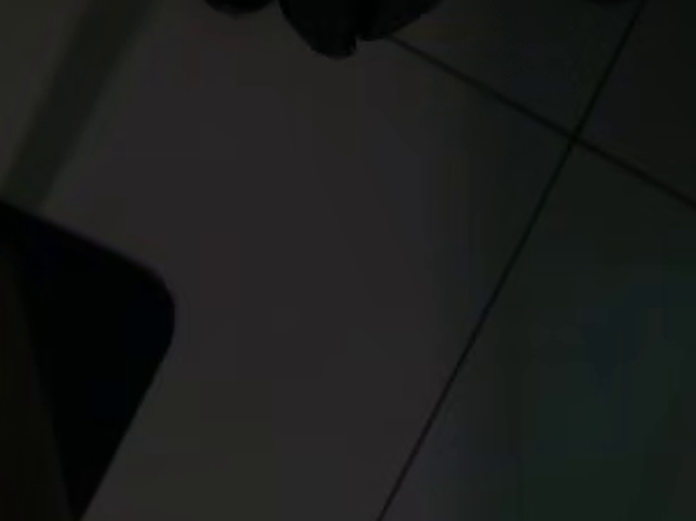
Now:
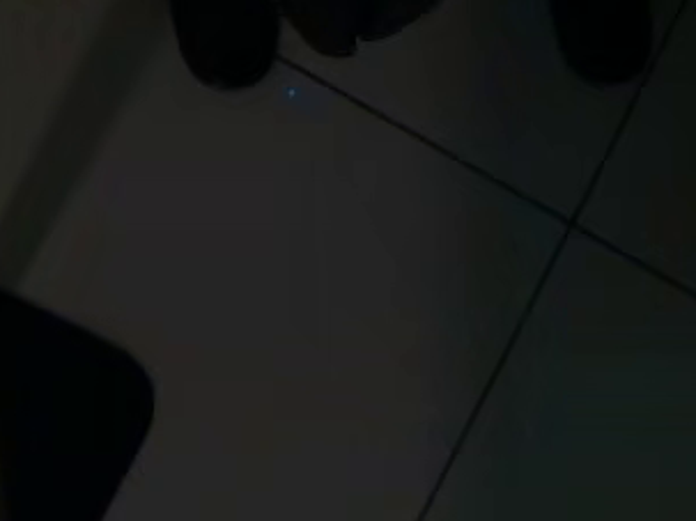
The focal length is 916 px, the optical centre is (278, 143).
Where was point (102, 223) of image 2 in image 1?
[119, 147]
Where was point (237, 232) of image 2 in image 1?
[250, 153]
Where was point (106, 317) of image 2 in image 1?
[127, 237]
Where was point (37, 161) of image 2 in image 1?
[55, 88]
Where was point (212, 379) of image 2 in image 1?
[229, 294]
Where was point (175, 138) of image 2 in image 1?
[188, 63]
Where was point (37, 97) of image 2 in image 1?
[53, 25]
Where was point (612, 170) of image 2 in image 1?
[614, 86]
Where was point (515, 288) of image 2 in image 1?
[520, 201]
